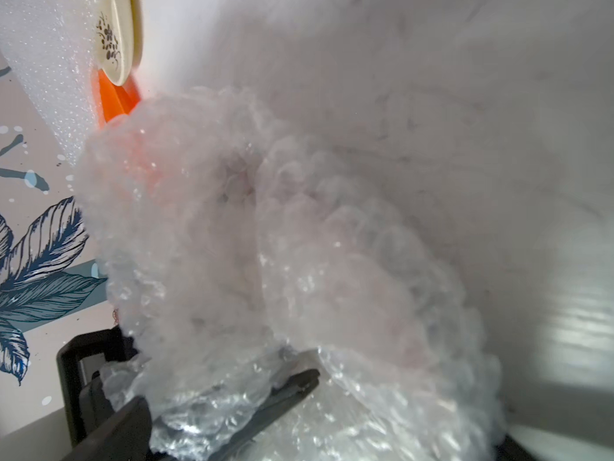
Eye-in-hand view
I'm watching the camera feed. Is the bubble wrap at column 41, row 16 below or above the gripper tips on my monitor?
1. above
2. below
1
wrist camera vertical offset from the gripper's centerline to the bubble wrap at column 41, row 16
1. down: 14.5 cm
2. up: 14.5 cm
2
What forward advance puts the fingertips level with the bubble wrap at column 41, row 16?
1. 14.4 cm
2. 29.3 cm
2
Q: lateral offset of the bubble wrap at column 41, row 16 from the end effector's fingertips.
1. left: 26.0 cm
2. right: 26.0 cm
1
